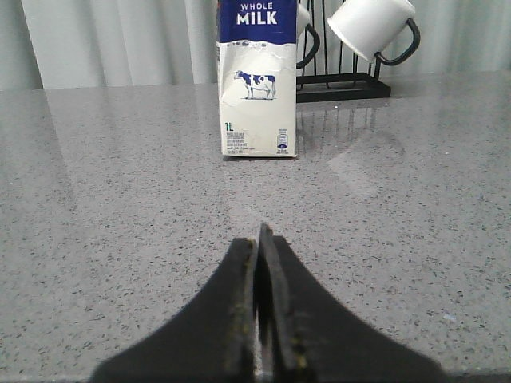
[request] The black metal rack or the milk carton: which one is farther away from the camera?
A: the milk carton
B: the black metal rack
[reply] B
